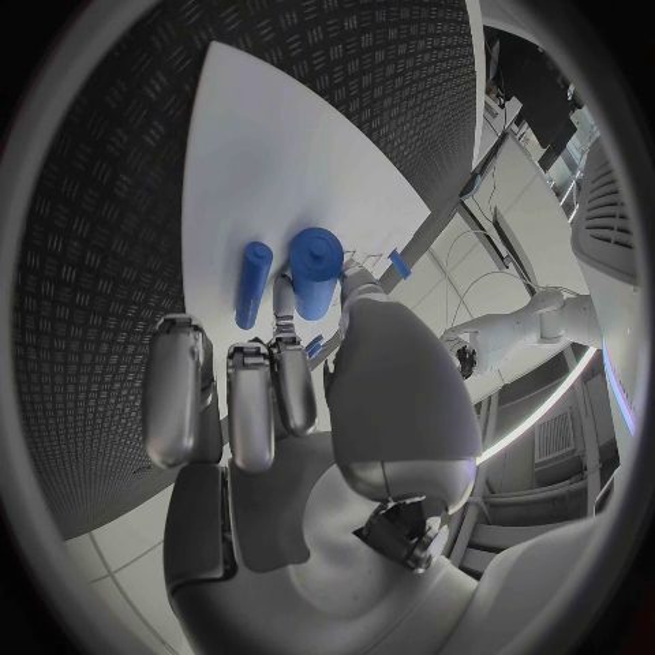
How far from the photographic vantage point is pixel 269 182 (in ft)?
0.217

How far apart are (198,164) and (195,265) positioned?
3.6 centimetres

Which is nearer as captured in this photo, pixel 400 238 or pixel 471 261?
pixel 400 238

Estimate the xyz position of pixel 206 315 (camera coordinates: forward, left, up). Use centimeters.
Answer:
(9.6, 6.7, 0.5)

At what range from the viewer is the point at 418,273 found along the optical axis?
143.1 cm

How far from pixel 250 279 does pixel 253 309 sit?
0.018 m

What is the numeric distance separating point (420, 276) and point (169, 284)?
1.674 metres

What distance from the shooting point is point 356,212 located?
0.129 meters

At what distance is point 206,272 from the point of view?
0.075 meters

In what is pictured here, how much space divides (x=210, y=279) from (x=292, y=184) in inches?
2.10

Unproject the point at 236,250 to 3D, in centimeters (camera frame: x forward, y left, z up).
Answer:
(8.0, 4.1, 2.9)

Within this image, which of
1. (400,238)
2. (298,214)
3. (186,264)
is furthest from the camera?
(400,238)

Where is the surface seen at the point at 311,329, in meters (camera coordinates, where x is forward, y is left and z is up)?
(0.300, 0.016, -0.003)

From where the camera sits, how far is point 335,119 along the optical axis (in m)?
0.061

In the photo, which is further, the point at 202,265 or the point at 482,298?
the point at 482,298

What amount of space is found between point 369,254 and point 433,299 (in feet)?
4.989

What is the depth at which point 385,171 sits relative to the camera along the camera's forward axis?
0.369 ft

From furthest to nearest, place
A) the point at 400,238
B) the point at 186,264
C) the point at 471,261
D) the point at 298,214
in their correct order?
the point at 471,261, the point at 400,238, the point at 298,214, the point at 186,264

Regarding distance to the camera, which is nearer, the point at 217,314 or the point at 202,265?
the point at 202,265

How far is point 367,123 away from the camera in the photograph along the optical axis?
7.2 centimetres

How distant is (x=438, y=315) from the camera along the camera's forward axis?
1442 millimetres

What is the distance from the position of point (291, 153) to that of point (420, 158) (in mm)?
143

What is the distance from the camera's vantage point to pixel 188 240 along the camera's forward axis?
0.190 feet
